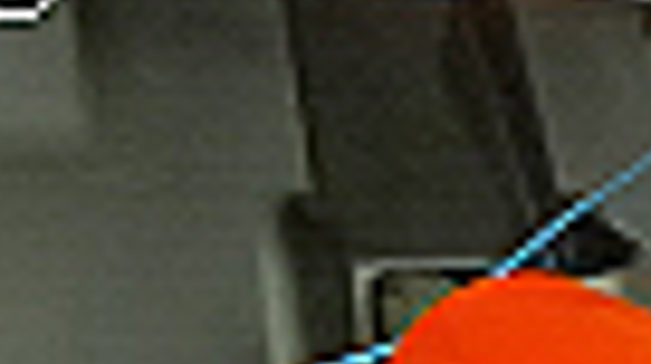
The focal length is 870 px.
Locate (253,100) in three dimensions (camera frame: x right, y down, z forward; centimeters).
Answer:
(-4.3, -4.9, 52.0)

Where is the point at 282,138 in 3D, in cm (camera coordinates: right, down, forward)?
(-2.6, -2.6, 52.0)

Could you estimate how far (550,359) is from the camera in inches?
5.61

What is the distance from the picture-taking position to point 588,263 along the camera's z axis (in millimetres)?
593

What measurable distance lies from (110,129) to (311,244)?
130mm

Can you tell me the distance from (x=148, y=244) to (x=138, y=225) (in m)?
0.012

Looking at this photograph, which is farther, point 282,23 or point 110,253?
point 282,23

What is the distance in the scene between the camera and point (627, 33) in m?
0.684

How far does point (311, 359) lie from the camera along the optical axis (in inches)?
18.43

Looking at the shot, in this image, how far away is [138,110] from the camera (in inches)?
19.33

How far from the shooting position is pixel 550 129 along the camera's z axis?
2.029 ft

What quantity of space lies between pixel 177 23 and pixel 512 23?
0.261m

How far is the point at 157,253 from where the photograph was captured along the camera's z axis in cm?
46.9

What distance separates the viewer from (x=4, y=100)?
463 millimetres

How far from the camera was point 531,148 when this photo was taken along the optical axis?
0.624 m

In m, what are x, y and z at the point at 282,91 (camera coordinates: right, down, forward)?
(-0.027, -0.055, 0.530)

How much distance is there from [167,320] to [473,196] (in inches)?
9.82

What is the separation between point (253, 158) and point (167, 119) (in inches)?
2.15

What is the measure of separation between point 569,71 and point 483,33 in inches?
2.70
